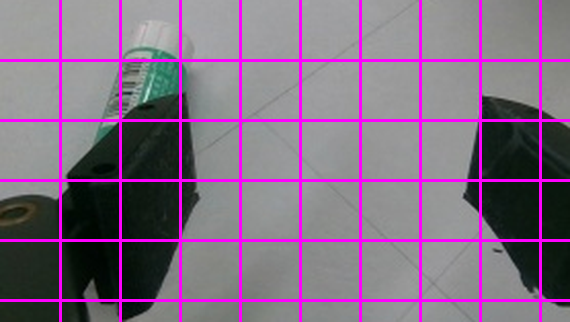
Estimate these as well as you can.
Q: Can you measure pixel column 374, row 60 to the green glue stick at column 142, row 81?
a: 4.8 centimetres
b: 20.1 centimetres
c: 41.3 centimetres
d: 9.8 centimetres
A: d: 9.8 centimetres
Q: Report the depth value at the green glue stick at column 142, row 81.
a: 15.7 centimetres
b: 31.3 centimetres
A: a: 15.7 centimetres
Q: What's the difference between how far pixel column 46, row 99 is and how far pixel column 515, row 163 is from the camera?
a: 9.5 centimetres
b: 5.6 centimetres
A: a: 9.5 centimetres
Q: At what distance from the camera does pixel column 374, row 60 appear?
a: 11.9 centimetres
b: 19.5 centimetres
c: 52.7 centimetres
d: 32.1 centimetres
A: b: 19.5 centimetres
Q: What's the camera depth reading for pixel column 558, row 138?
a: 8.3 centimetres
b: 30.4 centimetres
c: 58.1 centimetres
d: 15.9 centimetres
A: a: 8.3 centimetres
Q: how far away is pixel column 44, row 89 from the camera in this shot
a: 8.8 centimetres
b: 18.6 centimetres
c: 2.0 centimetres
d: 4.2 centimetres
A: b: 18.6 centimetres
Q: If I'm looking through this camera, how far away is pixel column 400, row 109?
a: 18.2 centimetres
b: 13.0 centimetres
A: a: 18.2 centimetres
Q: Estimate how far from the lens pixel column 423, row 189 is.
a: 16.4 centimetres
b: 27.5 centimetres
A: a: 16.4 centimetres
